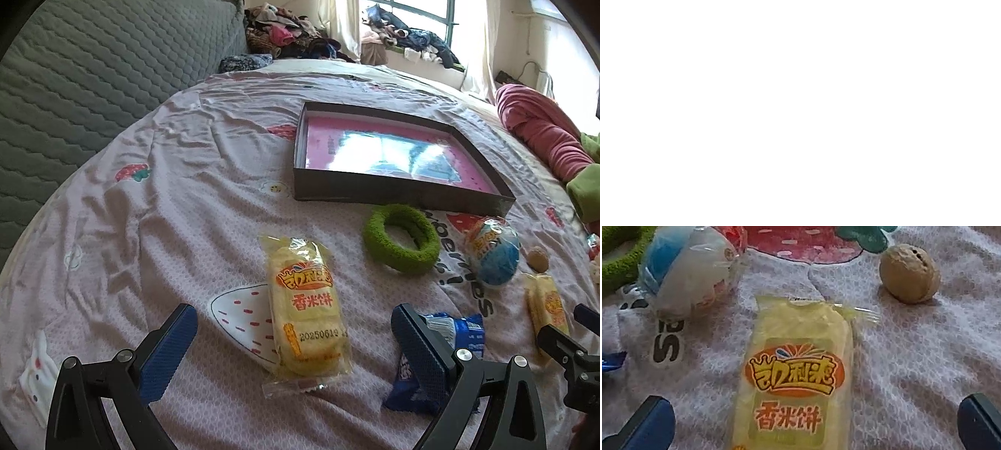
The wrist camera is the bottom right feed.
Grasp planning: width of the walnut at (x=910, y=275)?
Answer: 3.1 centimeters.
What depth does the camera see the walnut at (x=910, y=275) at?
Answer: 16.5 centimeters.
What distance is there between the blue-white wrapped egg at (x=692, y=263) and the walnut at (x=910, y=275)?
Answer: 10.4 centimeters.
